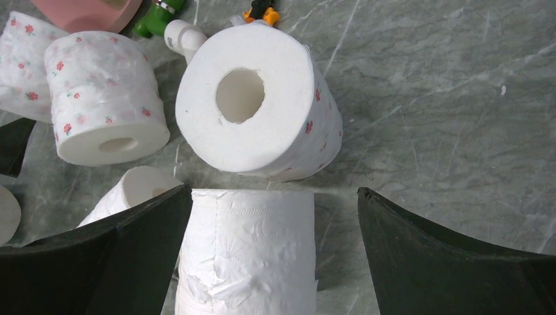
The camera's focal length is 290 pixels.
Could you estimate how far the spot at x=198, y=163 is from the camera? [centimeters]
34.3

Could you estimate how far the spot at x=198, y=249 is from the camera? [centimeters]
20.3

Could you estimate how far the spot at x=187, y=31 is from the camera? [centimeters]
31.8

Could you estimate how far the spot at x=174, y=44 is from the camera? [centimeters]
32.3

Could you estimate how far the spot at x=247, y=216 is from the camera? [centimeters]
19.6

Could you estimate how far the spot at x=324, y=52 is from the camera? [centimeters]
30.4

